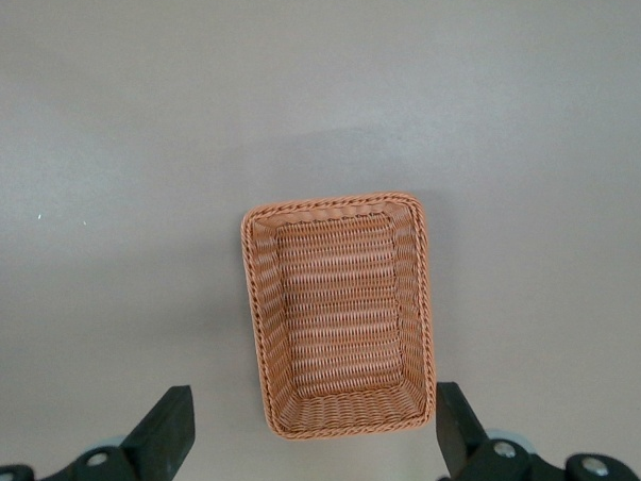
Along where the gripper points, the separation between its tips and the basket at pixel (x=336, y=266) is forty-four centimetres.
